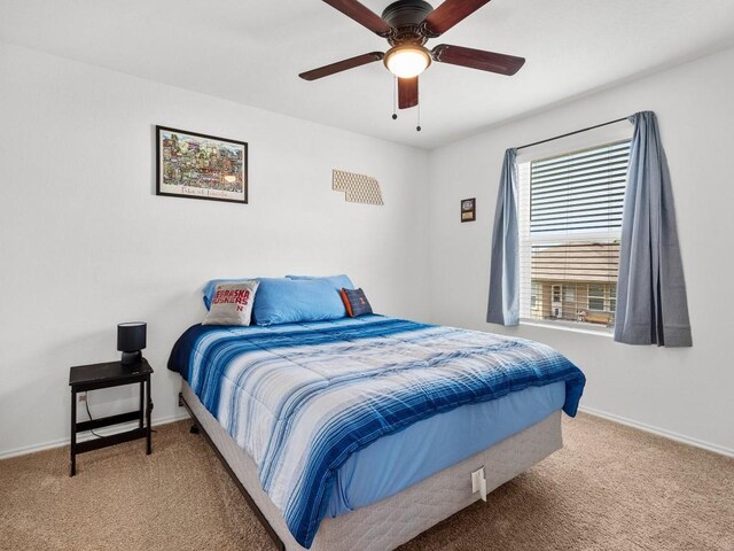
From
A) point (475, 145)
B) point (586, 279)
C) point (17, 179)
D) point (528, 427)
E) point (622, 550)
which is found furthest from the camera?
point (475, 145)

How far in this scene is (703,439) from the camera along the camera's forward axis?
2559 millimetres

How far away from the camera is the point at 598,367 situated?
3.12m

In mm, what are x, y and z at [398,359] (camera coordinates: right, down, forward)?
(155, 413, 1887)

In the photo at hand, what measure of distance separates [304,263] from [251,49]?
181cm

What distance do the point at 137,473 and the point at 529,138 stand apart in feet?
13.0

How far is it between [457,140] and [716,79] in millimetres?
2198

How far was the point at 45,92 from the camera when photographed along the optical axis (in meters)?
2.51

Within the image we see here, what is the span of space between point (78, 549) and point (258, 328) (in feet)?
4.63

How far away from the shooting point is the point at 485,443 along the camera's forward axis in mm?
1728

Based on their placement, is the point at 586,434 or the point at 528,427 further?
the point at 586,434

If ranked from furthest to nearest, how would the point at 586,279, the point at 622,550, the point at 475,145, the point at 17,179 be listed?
the point at 475,145, the point at 586,279, the point at 17,179, the point at 622,550

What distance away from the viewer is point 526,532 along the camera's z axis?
1706 millimetres

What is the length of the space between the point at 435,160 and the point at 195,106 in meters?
2.66

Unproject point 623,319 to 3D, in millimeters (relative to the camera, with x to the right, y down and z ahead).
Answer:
(1902, 328, 2854)

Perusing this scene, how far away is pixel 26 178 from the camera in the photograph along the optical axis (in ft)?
8.04

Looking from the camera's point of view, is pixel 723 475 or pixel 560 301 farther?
pixel 560 301

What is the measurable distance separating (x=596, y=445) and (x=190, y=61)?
3752 millimetres

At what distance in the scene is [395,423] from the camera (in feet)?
4.48

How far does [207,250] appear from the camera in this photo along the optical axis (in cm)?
313

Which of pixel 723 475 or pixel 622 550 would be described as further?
pixel 723 475

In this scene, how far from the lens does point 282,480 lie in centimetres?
135

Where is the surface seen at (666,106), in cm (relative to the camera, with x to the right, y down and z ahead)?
(212, -119, 271)
